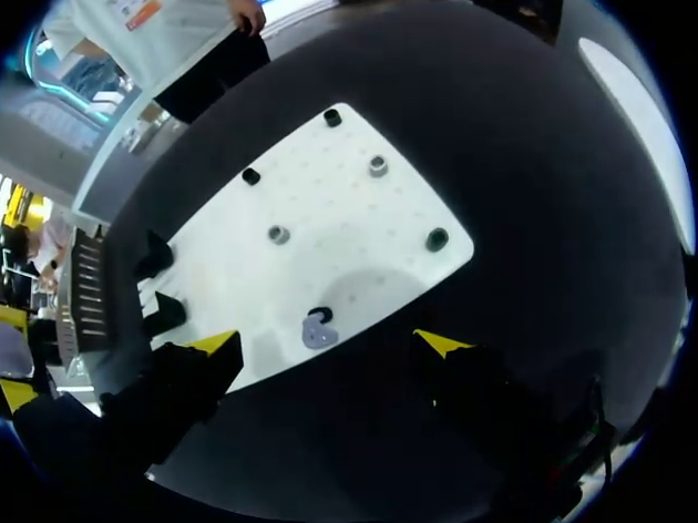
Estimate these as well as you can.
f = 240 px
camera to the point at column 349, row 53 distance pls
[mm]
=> It's roughly 188 mm from the lens.
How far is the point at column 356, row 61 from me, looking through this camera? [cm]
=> I'd estimate 18.3 cm.
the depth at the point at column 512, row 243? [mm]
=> 123 mm from the camera.
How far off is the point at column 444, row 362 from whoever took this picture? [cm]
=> 7.7 cm from the camera.
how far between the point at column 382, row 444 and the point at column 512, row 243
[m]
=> Roughly 0.154 m.
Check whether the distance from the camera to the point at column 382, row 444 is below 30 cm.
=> yep
